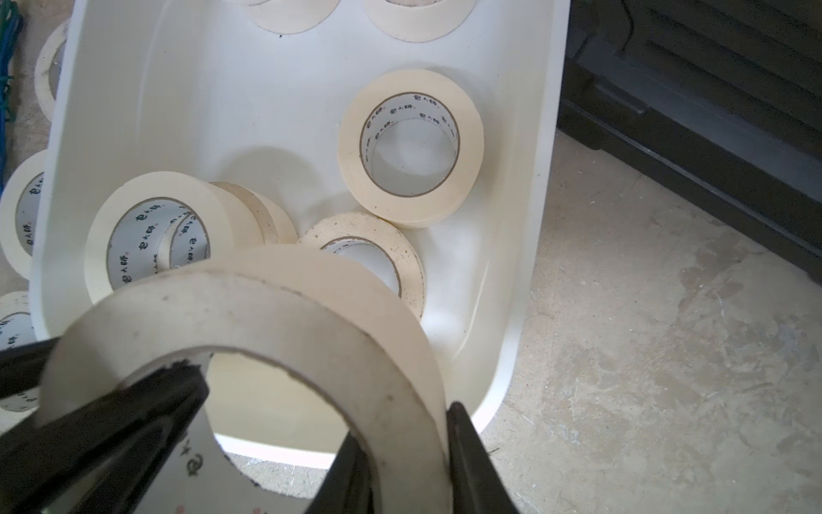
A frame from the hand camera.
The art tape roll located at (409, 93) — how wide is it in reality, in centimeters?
approximately 11.7 cm
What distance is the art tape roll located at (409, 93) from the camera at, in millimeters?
approximately 233 mm
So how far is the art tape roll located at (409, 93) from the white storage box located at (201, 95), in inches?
approximately 8.3 in
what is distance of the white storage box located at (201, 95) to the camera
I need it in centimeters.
approximately 28.1 cm
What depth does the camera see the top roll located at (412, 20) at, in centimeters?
approximately 24.8 cm
